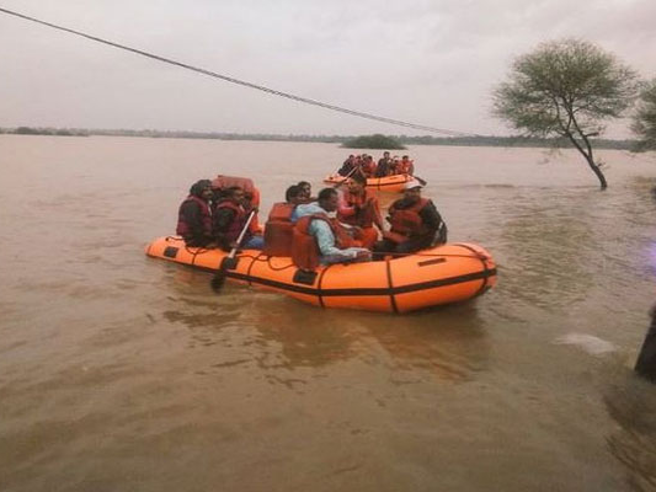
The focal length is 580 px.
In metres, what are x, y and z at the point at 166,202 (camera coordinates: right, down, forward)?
(-4.92, -1.33, 17.64)

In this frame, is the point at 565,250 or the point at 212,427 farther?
the point at 565,250

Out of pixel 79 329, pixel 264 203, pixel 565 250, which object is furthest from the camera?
pixel 264 203

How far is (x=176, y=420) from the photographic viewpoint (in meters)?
3.96

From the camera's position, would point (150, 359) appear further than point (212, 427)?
Yes

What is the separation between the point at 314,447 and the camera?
3.63 meters

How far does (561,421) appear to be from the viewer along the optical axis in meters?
3.98

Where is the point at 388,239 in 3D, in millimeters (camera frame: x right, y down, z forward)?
(721, -81, 7039)

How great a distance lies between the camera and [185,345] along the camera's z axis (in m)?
5.41

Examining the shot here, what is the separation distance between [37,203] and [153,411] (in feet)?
45.0

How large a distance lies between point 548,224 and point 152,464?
12163 millimetres

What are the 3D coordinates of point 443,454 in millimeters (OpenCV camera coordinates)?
(697, 1261, 3554)

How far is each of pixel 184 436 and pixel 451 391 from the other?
1991 millimetres

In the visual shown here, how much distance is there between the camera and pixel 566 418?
4.02m

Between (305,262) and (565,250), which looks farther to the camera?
(565,250)

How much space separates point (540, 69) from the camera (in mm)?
23654

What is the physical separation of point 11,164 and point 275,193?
1959 cm

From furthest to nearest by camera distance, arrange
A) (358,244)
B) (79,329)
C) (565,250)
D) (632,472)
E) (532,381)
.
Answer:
(565,250) → (358,244) → (79,329) → (532,381) → (632,472)

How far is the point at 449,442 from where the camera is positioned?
3699 millimetres

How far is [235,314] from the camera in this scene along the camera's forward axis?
632cm

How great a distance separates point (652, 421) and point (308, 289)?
3.46 metres

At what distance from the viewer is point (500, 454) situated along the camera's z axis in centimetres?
355

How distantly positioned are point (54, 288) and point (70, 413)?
3709 millimetres
